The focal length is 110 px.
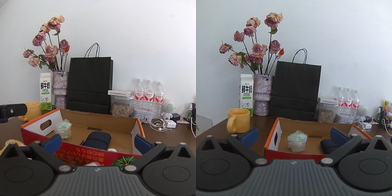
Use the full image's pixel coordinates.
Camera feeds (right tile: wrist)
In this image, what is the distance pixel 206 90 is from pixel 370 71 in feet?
4.368

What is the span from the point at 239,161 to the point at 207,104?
1.000 m

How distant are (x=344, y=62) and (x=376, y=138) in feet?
2.411

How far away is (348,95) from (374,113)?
0.323 metres

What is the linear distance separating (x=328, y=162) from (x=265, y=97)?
1.950ft

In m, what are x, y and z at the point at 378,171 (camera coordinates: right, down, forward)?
(0.046, 0.040, 0.038)

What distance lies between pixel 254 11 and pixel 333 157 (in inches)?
39.47

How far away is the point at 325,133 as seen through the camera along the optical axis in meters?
0.447

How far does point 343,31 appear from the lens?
2.166 ft

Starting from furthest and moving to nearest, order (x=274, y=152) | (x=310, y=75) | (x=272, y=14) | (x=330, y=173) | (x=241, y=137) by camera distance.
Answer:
(x=310, y=75)
(x=272, y=14)
(x=274, y=152)
(x=241, y=137)
(x=330, y=173)

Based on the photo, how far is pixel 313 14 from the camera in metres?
0.651

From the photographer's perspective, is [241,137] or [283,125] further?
[283,125]

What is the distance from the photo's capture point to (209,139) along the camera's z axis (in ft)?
0.227

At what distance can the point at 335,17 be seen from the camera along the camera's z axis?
64.6 centimetres

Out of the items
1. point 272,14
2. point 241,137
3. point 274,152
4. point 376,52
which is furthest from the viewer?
point 376,52

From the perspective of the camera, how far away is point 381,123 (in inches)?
25.22

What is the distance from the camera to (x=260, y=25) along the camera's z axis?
2.208 feet

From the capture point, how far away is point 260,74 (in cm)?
61.3

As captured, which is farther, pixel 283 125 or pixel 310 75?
pixel 310 75

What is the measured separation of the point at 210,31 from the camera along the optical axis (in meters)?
0.676

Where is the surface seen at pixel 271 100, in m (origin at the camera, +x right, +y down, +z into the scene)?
(-0.129, 0.017, 0.631)

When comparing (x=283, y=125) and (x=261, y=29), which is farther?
(x=261, y=29)

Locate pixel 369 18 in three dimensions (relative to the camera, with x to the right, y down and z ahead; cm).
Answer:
(65.1, -70.0, 62.4)
